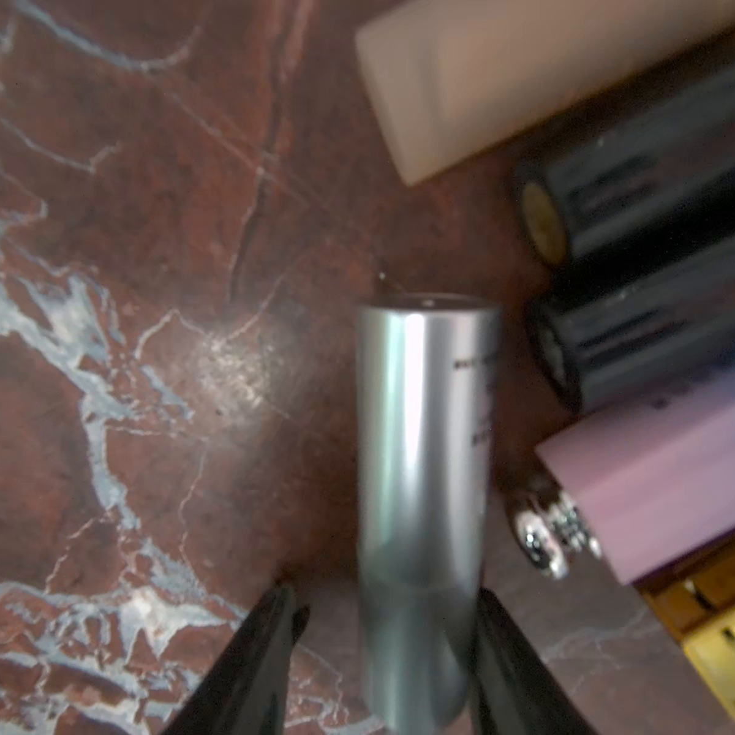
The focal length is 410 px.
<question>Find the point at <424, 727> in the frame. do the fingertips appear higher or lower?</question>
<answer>Higher</answer>
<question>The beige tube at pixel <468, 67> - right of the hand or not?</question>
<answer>Yes</answer>
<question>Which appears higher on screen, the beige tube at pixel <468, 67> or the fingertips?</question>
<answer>The beige tube at pixel <468, 67></answer>
